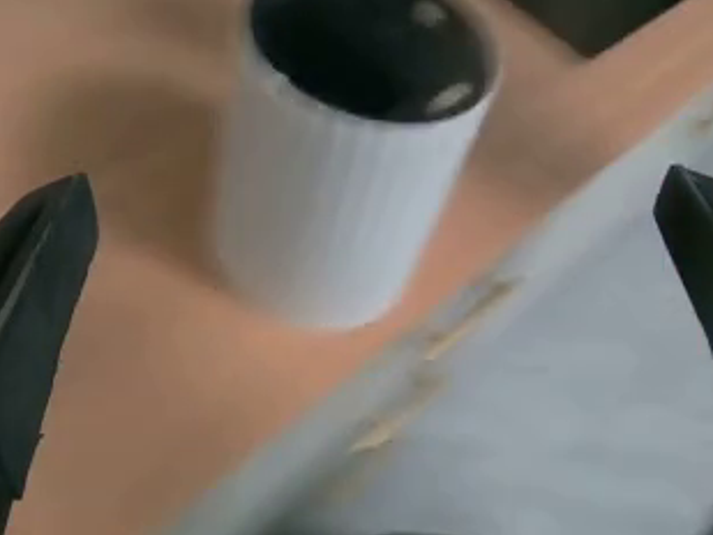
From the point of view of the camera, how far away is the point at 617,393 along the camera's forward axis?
1442mm

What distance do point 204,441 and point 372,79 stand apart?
0.25 meters

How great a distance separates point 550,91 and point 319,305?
37.4 centimetres

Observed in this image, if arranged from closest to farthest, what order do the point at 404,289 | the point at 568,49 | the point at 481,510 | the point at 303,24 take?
the point at 303,24 → the point at 404,289 → the point at 568,49 → the point at 481,510

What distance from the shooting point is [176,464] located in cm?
46.3

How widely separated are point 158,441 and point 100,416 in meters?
0.04

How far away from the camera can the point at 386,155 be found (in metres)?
0.40

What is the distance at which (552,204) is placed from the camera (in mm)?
672

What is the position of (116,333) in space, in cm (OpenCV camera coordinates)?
(-16.2, 4.4, 50.1)

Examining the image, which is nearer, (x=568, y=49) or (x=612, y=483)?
(x=568, y=49)

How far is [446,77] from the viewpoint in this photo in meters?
0.42

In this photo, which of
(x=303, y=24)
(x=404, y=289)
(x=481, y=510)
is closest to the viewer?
(x=303, y=24)

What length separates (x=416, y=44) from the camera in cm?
43.2

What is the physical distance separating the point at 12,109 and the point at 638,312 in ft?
4.17

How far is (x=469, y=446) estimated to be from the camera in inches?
54.15

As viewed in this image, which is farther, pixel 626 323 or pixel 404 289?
pixel 626 323

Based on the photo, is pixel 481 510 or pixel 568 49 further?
pixel 481 510

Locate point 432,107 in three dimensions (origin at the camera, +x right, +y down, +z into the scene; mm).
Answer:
(40, -87, 402)

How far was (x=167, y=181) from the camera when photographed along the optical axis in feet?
1.91

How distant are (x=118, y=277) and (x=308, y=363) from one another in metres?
0.15

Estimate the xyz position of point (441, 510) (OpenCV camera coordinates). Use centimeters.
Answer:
(14.3, 41.0, 129.6)

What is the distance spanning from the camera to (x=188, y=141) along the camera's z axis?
24.02 inches

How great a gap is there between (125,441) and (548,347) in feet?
3.75
